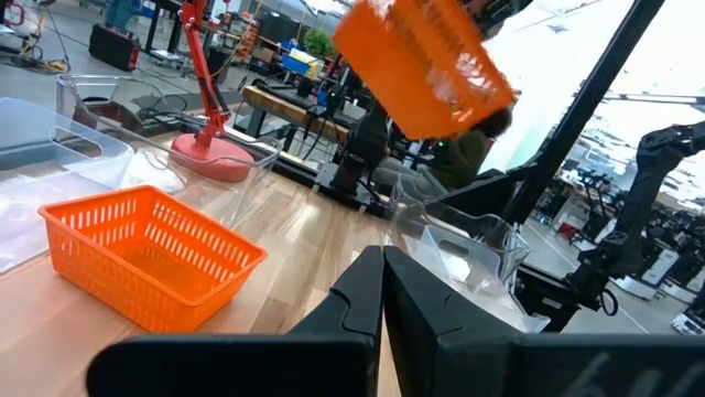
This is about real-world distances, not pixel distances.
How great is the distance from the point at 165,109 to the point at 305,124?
43.18 inches

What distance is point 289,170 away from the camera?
78.0 cm

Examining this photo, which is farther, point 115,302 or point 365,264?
point 115,302

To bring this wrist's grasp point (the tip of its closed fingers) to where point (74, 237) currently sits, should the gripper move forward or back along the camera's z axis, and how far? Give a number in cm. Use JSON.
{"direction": "forward", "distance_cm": 17.9}

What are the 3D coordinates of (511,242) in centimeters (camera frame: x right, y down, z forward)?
(32.0, 8.3, 72.5)

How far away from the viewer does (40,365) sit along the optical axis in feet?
0.762

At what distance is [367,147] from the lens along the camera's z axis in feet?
2.441

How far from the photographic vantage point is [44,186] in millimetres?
395

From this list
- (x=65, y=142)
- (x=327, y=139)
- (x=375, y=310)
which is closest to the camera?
(x=375, y=310)

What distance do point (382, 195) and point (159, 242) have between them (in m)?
0.525

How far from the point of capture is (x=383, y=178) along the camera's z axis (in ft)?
2.763

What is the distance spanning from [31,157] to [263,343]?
545 millimetres

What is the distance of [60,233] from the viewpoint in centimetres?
29.3

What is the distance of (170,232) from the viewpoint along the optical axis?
39.6 centimetres

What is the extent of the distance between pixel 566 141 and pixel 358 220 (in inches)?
18.15

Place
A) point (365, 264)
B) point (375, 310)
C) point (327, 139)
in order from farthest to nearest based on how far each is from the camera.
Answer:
point (327, 139), point (365, 264), point (375, 310)

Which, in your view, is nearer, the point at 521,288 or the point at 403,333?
the point at 403,333

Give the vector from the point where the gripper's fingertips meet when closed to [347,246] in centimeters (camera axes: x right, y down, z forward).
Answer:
(-2.2, 5.6, 48.4)

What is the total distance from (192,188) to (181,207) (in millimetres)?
171

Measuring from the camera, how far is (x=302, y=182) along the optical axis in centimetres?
77.9

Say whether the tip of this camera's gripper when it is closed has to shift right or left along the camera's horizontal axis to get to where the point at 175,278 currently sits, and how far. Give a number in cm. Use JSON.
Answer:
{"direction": "left", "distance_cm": 19.6}

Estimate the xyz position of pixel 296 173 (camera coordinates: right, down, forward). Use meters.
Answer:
(-0.126, -0.060, 0.778)

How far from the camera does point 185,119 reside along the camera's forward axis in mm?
757

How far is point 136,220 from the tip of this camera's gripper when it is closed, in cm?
36.9

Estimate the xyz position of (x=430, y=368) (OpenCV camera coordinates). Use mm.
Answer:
(14, 30, 64)

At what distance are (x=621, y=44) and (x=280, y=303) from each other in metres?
0.787

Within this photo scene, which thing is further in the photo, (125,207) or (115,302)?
(125,207)
